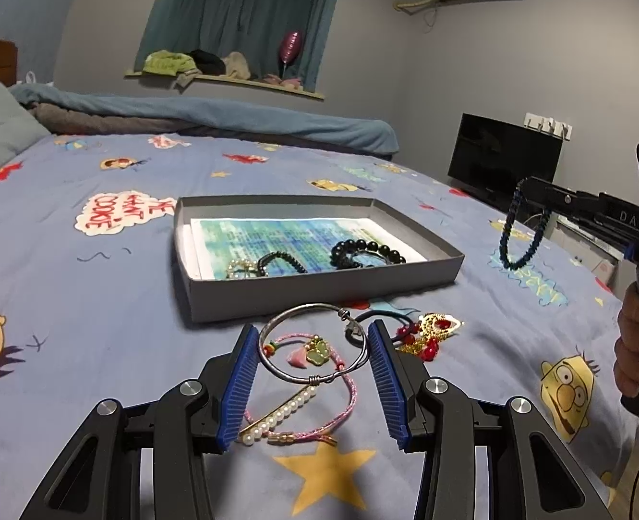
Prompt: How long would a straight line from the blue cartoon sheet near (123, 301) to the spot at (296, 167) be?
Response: 62.4 centimetres

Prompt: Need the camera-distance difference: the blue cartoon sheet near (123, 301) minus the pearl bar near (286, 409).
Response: 4.5 centimetres

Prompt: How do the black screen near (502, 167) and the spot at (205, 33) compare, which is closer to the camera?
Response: the black screen near (502, 167)

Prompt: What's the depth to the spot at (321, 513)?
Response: 9.7 centimetres

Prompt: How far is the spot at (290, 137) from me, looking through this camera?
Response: 113.9 centimetres

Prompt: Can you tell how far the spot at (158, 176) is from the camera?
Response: 48.8 centimetres

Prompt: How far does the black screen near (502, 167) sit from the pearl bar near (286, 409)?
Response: 171.1 centimetres

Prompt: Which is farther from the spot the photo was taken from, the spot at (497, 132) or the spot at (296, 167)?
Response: the spot at (497, 132)

